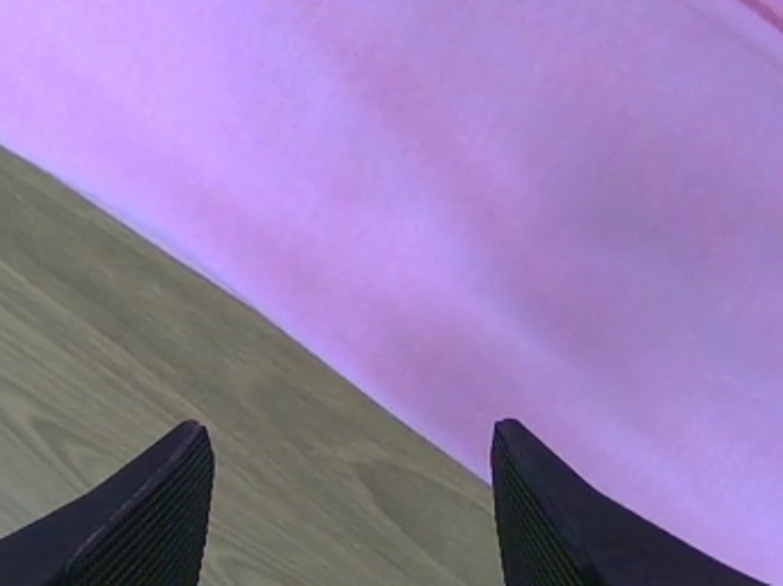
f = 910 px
1. How far is the pink cloth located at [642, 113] in front of your fingers, counting only the gripper's forward direction?
4.8 centimeters.
2. right of the claw: the pink cloth?
Yes.
